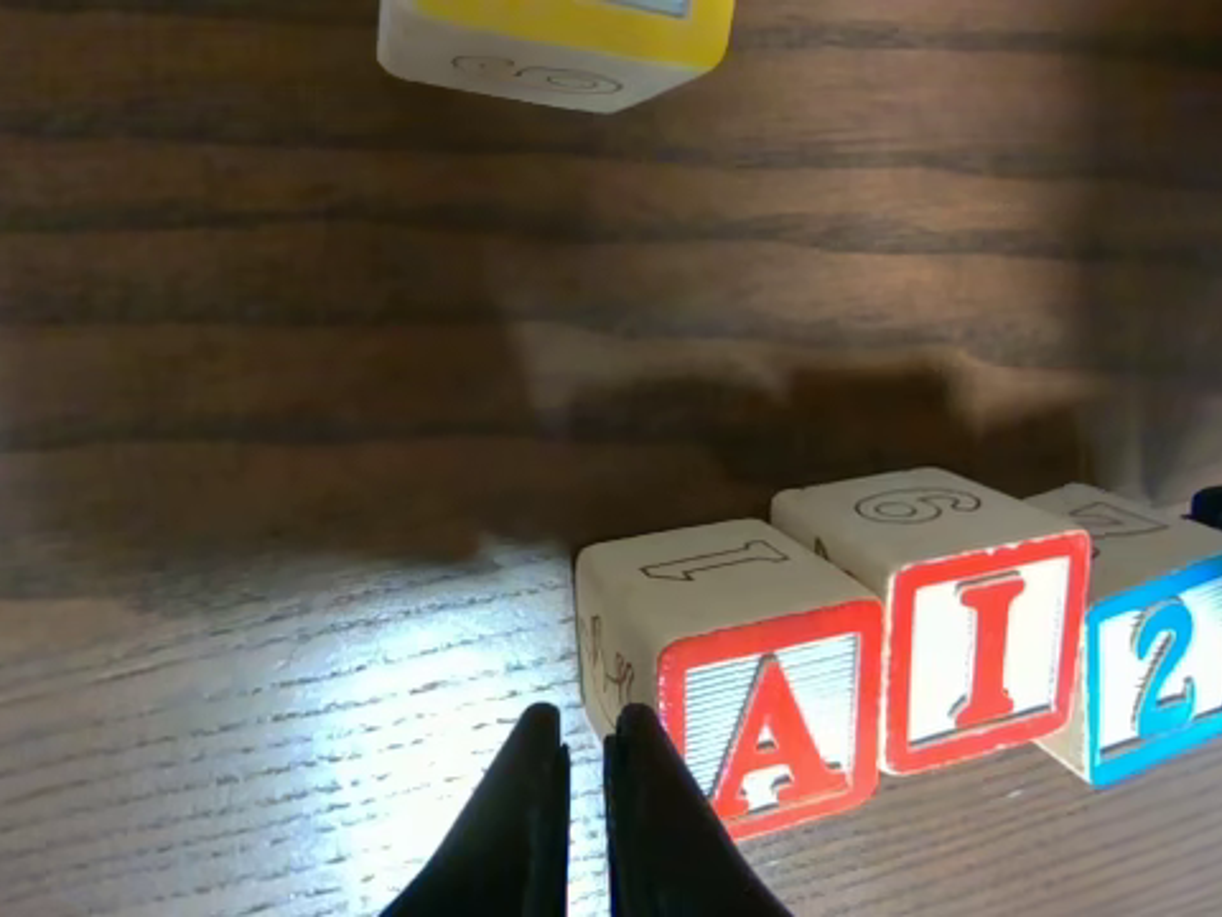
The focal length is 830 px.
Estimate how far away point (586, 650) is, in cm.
11.5
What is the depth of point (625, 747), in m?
0.082
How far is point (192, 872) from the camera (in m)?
0.113
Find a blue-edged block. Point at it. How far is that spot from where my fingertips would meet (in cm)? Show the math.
Where the fingertips would meet: pixel (573, 753), depth ≈ 9.5 cm
Blue-edged block: pixel (1167, 638), depth ≈ 11.1 cm
Ahead = object depth − fingertip depth = 11.1 − 9.5 = 1.6 cm
Right of the fingertips ≈ 8.0 cm
Down from the fingertips ≈ -1.0 cm
Straight-line distance = √(ahead² + right² + down²) = √(1.6² + 8.0² + (-1.0)²) = 8.2 cm
